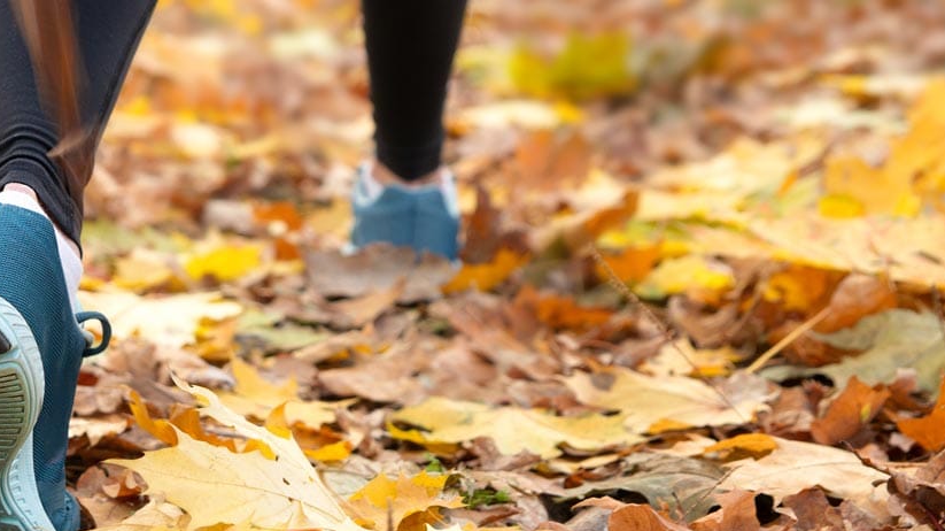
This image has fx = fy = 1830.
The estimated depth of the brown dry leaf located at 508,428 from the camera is 49.9 inches.
